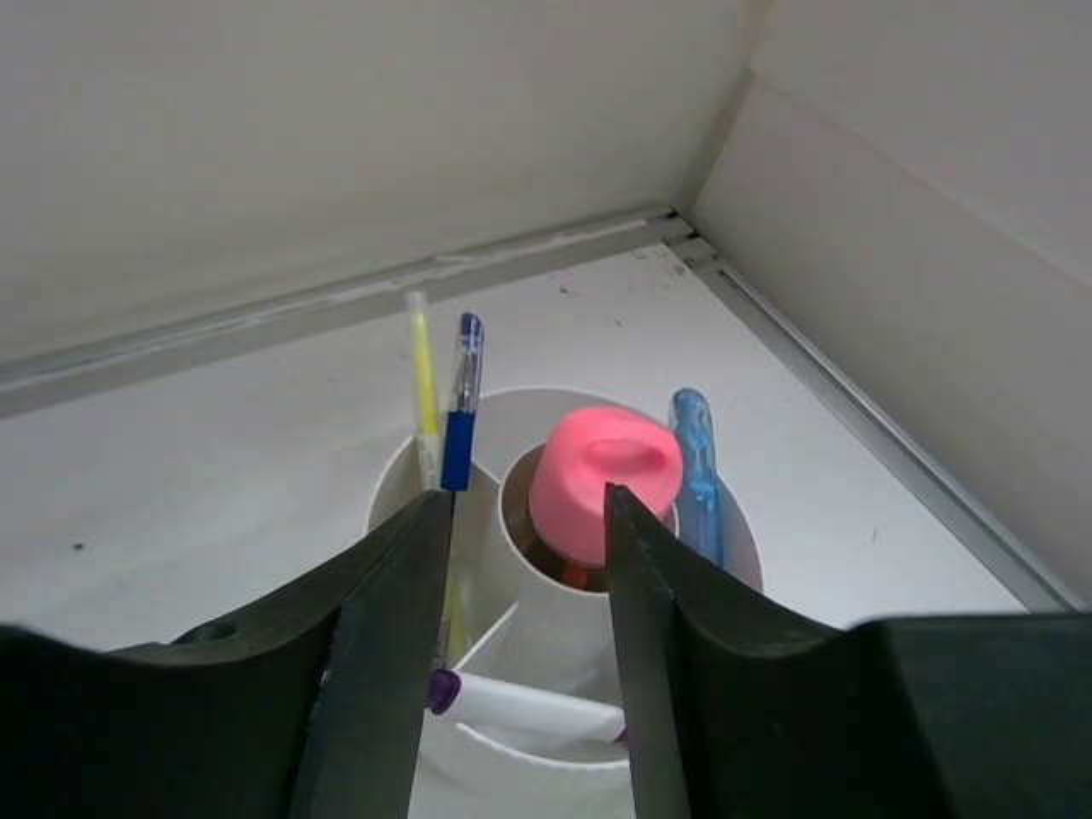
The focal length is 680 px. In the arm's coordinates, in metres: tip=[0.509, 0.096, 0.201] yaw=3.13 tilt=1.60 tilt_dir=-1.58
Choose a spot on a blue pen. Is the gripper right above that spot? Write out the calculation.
Blue pen: pixel (691, 418)
Going straight down, the gripper lands at: (487, 643)
Gap right in the image ≈ 0.074 m
Gap up in the image ≈ 0.089 m
Image right, in the arm's axes = (cos(yaw), sin(yaw)) = (cos(3.13), sin(3.13)) = (-1.000, 0.012)
Image up, in the arm's axes = (-sin(yaw), cos(yaw)) = (-0.012, -1.000)
Move = gap right × image right + gap up × image up = 0.074 × (-1.000, 0.012) + 0.089 × (-0.012, -1.000) = (-0.075, -0.088) m
Target = tip + move = (0.509, 0.096) + (-0.075, -0.088) = (0.434, 0.008) m
Length of the move = √((-0.075)² + (-0.088)²) = 0.116 m
Lined up (within 0.02 m)? 0.116 ≥ 0.02, so no
